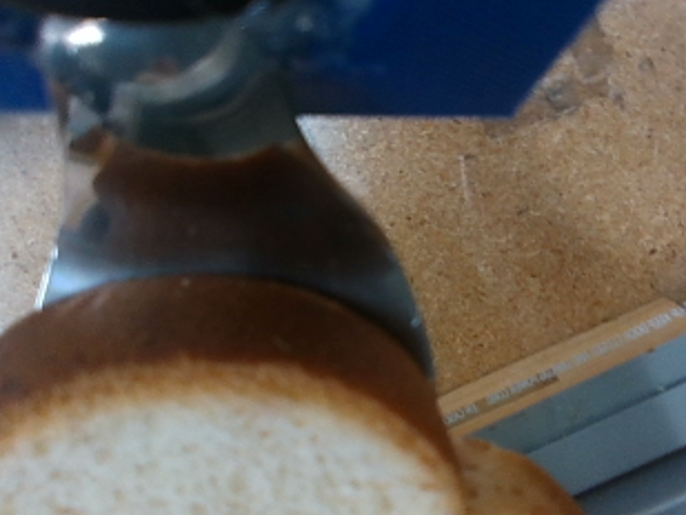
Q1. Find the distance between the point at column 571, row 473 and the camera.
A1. Close to 161 millimetres.

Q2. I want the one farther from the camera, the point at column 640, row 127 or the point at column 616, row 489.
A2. The point at column 640, row 127 sits farther back.

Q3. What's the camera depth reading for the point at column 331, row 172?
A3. Roughly 220 millimetres from the viewpoint.

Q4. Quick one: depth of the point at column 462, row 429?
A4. It's roughly 165 millimetres from the lens.

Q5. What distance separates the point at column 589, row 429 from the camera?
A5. Approximately 160 millimetres.

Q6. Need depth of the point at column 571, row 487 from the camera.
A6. 161 millimetres.

